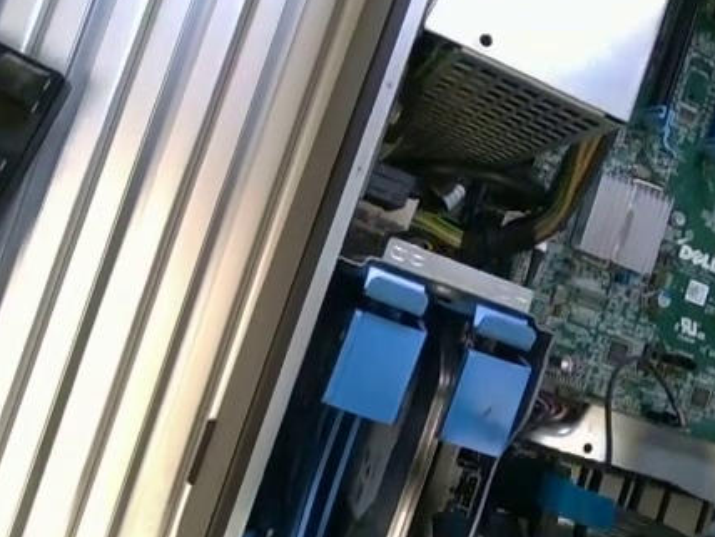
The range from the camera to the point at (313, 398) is 7 in.
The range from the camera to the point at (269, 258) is 13 in.
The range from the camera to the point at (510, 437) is 7 in.
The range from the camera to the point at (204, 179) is 13 in.
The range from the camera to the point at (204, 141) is 13 in.
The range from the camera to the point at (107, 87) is 12 in.
